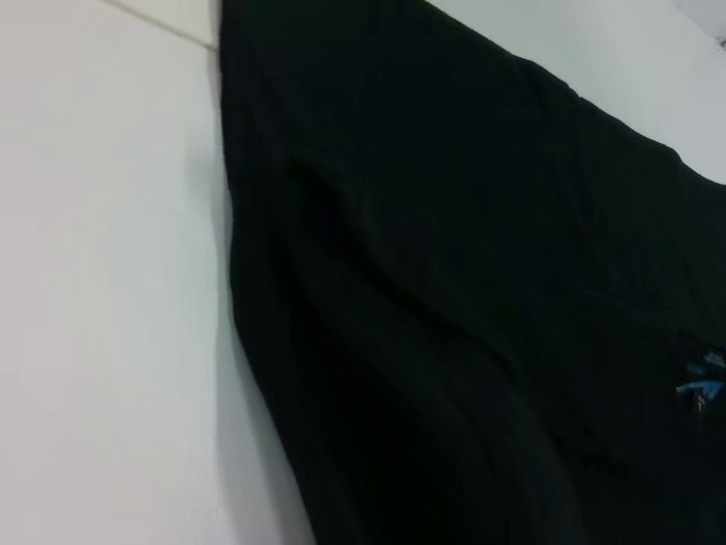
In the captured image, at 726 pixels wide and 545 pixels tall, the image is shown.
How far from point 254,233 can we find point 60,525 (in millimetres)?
117

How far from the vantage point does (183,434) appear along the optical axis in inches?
7.63

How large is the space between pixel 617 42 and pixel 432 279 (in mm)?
508

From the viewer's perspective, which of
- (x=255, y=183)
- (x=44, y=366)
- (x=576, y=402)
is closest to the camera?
(x=44, y=366)

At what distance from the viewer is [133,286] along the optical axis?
20.9 centimetres

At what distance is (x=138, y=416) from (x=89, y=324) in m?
0.030

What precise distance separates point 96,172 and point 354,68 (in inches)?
6.44

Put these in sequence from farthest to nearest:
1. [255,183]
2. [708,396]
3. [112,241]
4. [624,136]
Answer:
[624,136], [708,396], [255,183], [112,241]

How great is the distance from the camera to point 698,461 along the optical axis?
35.5cm

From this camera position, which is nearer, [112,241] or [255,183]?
[112,241]

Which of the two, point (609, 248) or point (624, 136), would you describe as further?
point (624, 136)

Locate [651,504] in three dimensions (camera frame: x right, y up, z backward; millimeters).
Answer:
(135, -104, -318)

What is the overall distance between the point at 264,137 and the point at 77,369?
128 mm

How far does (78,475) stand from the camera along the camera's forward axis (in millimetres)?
171

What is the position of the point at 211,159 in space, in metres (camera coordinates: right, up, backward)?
(-0.054, 0.044, -0.259)

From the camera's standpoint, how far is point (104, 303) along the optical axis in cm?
20.0

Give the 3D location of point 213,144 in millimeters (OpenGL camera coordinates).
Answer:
(-54, 50, -264)

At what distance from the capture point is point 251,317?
0.228 metres

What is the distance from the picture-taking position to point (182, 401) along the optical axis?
19.9cm

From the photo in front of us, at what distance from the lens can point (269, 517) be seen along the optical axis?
19.6 centimetres

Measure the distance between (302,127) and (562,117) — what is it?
0.820 ft

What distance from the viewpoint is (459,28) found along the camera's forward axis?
448 millimetres

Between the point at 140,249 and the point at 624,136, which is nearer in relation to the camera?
the point at 140,249
